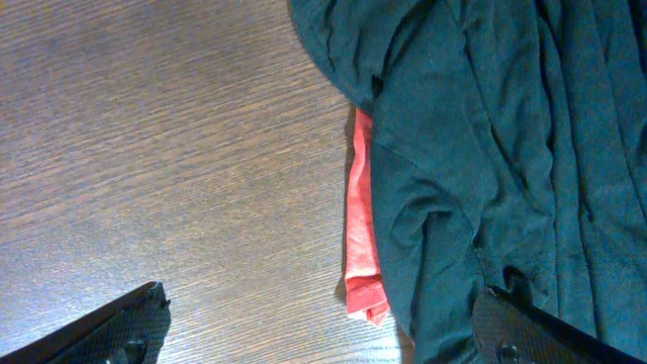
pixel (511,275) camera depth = 213 millimeters
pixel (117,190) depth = 207 millimeters
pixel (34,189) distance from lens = 204 millimeters
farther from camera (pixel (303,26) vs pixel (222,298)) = pixel (222,298)
